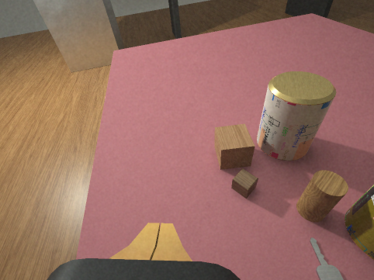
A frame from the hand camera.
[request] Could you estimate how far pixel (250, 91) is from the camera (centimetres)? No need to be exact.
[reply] ~44 cm.
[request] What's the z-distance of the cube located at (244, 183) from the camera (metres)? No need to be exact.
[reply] ~0.26 m.
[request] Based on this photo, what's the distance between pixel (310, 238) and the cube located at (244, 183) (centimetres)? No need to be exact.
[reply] ~9 cm.
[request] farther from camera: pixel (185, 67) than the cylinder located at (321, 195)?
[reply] Yes.
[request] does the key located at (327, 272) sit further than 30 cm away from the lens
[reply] No.
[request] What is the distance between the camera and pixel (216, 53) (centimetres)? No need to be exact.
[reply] ~59 cm.
